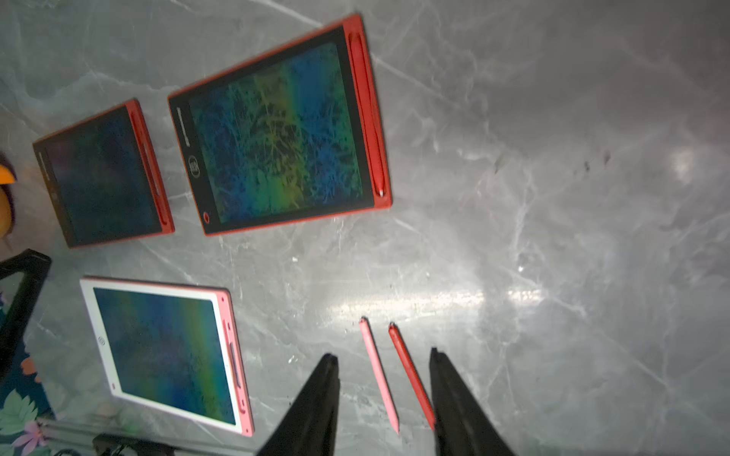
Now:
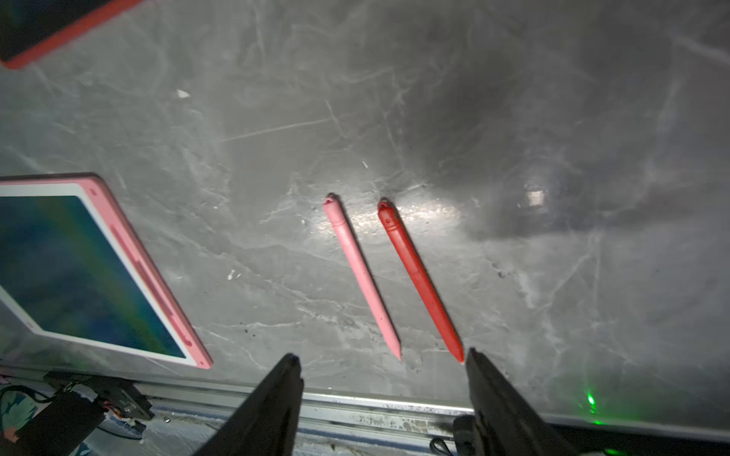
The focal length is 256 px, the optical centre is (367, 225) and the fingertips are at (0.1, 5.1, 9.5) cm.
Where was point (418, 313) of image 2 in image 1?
[410, 397]
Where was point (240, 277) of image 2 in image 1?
[297, 361]
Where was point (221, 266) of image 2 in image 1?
[286, 352]
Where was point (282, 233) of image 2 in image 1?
[331, 335]
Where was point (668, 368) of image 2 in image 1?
[566, 449]
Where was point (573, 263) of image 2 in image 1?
[494, 370]
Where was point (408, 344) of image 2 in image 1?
[404, 421]
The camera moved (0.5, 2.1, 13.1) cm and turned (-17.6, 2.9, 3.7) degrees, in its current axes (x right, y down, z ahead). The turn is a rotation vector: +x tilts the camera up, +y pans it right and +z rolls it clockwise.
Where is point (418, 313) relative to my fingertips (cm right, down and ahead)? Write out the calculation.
Match in image 1: (410, 397)
Lens distortion: small
With the camera's turn undone = (410, 397) rotated by (17.6, -2.9, -3.7) degrees = (399, 297)
Disparity in x = 399 - 418 = -19 px
Pixels from centre = 399 - 367 = 32 px
Depth = (focal length * move right - pixels from centre * move ahead) / disparity = (256 * 0.5 - 32 * 13.1) / (-19) = (128 - 419.2) / (-19) = -291.2 / (-19) = 15.3 cm
Right of the camera ≈ 3.1 cm
Down from the camera ≈ 4.9 cm
From the fingertips = (right, down, depth) - fingertips = (3.1, 4.9, 15.3) - (0.1, 5.1, 9.5) = (3.0, -0.2, 5.8) cm
Would closing now pinch that exact spot? no
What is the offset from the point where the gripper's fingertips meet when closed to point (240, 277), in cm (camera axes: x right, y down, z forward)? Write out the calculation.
Match in image 1: (297, 361)
Lens distortion: small
With the camera's turn undone = (297, 361) rotated by (17.6, -2.9, -3.7) degrees = (297, 277)
Disparity in x = 297 - 240 = 57 px
Pixels from centre = 297 - 367 = -70 px
Depth = (focal length * move right - pixels from centre * move ahead) / disparity = (256 * 0.5 - (-70) * 13.1) / 57 = (128 - (-917)) / 57 = 1045 / 57 = 18.3 cm
Right of the camera ≈ -9.2 cm
Down from the camera ≈ 3.4 cm
From the fingertips = (right, down, depth) - fingertips = (-9.2, 3.4, 18.3) - (0.1, 5.1, 9.5) = (-9.3, -1.7, 8.8) cm
Would closing now pinch that exact spot? no
